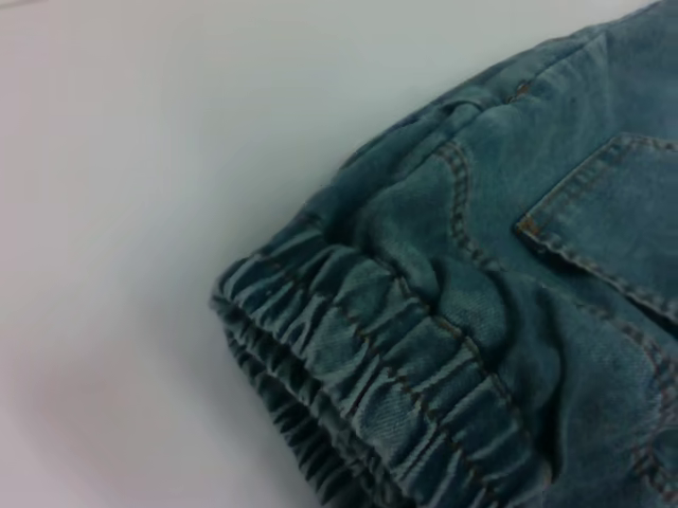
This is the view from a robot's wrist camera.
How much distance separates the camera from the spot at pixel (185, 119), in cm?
I'd estimate 27.5 centimeters.
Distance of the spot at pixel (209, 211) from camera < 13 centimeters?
No.
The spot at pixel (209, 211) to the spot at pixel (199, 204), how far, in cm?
About 0.5 centimeters.
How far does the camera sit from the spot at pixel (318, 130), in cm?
Roughly 28.7 centimeters.
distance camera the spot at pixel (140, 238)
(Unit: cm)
Roughly 24.0 centimeters.
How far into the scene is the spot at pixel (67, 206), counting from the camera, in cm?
The depth is 24.1 centimeters.
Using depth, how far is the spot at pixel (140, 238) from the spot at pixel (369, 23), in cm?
Just about 17.3 centimeters.
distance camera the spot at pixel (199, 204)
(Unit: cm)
The depth is 25.3 centimeters.
